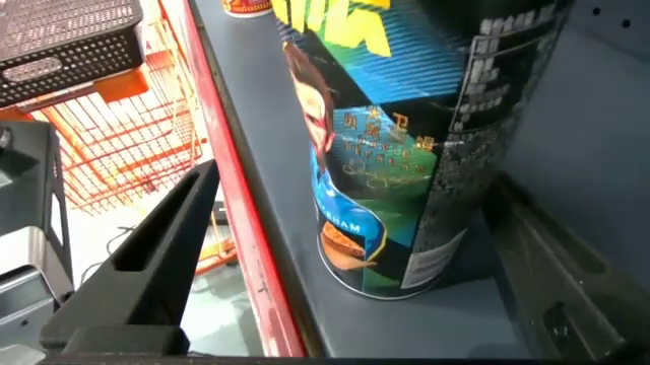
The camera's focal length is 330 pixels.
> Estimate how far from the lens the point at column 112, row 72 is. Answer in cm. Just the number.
54.3
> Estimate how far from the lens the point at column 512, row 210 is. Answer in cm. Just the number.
9.7
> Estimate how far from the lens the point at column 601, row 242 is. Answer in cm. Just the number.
16.4
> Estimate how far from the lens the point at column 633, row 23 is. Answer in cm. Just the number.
24.3
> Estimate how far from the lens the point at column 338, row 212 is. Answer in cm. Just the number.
11.3
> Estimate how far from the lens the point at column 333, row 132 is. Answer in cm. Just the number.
8.7
